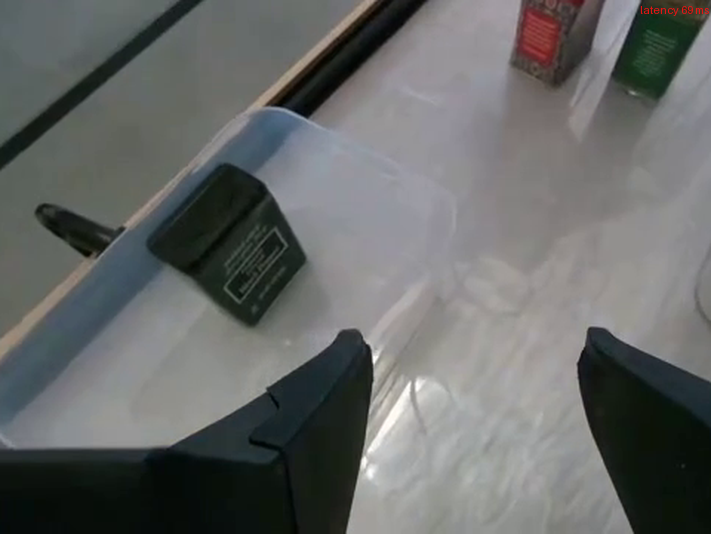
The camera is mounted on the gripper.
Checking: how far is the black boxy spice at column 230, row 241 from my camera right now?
23.4 cm
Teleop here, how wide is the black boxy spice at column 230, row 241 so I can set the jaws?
5.6 cm
